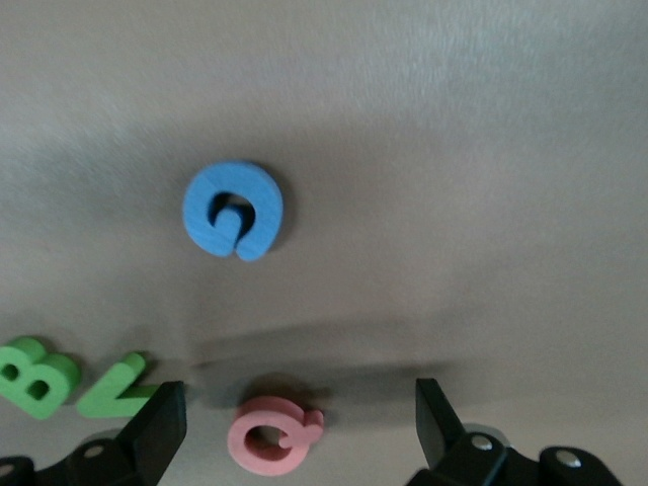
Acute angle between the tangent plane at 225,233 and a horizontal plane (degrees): 1°
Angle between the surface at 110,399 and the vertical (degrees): 88°
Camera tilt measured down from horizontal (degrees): 73°
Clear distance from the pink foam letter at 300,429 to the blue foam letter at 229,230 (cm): 5.8 cm
